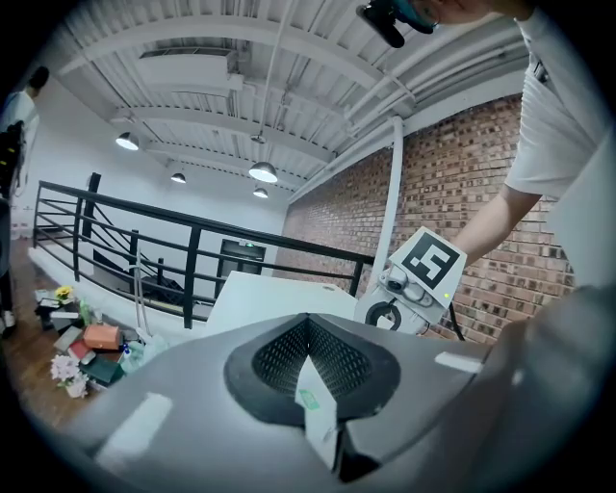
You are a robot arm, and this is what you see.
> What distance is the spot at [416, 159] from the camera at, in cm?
Roughly 112.1 centimeters from the viewpoint.
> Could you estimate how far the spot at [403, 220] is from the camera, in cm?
I'd estimate 121.1 centimeters.
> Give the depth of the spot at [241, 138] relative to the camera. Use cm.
It's about 293.9 centimeters away.
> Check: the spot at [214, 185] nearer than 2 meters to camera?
no
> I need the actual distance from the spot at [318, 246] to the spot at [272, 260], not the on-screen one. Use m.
Close to 5.684 meters.
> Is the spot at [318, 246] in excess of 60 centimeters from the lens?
yes
